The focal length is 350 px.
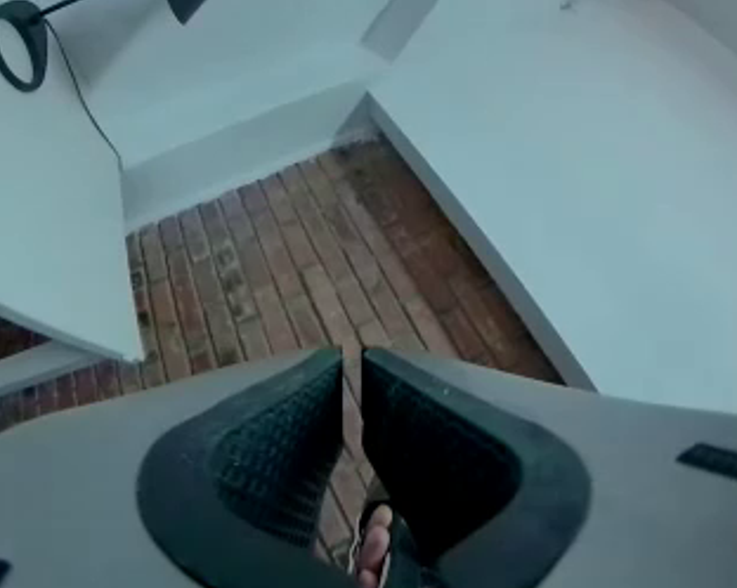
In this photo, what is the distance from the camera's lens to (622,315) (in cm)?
60.5

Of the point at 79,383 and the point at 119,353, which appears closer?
the point at 119,353

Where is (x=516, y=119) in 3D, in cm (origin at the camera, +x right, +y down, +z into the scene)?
(35.6, -39.1, 73.5)

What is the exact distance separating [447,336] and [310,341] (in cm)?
26.9

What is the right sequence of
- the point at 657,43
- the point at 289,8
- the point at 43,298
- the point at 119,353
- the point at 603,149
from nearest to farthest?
the point at 43,298
the point at 119,353
the point at 289,8
the point at 603,149
the point at 657,43

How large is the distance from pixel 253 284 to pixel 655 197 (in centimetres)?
91.5

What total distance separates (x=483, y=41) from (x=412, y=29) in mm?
264

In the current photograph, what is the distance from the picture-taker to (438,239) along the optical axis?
0.797 m

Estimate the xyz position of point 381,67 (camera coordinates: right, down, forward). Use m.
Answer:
(0.036, -0.533, 0.731)

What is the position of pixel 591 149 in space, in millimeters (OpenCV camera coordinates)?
(528, -302, 711)

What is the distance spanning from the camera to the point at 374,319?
73.9 centimetres

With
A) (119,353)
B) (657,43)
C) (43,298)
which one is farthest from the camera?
(657,43)

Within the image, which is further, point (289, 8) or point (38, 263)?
point (289, 8)

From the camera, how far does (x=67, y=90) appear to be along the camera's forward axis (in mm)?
444

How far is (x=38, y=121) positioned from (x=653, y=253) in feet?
3.644

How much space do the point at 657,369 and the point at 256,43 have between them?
105.3cm

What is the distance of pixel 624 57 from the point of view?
2.728 ft

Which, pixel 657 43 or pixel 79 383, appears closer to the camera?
pixel 79 383

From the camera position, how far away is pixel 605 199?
675mm

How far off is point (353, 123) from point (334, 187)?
188mm

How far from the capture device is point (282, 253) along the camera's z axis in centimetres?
77.7

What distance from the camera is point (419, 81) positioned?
766 millimetres

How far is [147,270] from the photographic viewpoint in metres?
0.746
